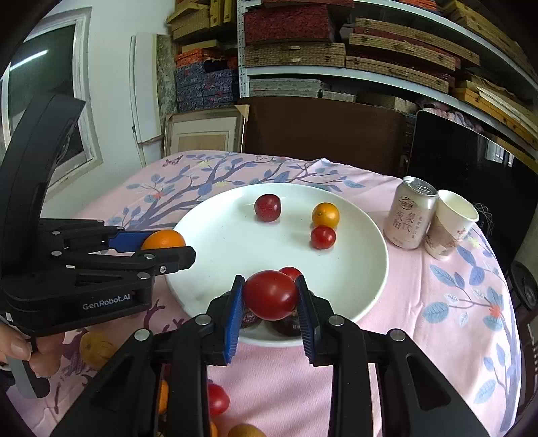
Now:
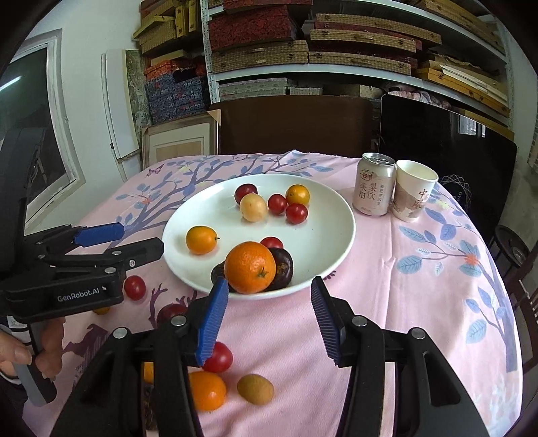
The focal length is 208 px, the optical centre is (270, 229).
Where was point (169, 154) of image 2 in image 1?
[192, 145]
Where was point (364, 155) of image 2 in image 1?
[404, 179]
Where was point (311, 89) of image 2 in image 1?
[345, 95]
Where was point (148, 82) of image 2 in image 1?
[177, 69]
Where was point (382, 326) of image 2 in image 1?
hidden
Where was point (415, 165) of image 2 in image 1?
[456, 198]
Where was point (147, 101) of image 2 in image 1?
[175, 87]
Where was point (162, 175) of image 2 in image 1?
[179, 168]
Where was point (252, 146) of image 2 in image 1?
[278, 147]
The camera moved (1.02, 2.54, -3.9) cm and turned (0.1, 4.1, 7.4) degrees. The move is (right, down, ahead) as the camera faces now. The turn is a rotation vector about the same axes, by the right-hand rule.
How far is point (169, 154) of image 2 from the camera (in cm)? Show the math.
Same point in image 1: (192, 145)
Lens distortion: too large to triangulate
Depth by eye: about 116.9 cm
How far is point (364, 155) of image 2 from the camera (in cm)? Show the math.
Same point in image 1: (404, 179)
Lens distortion: too large to triangulate
Depth by eye: about 28.0 cm
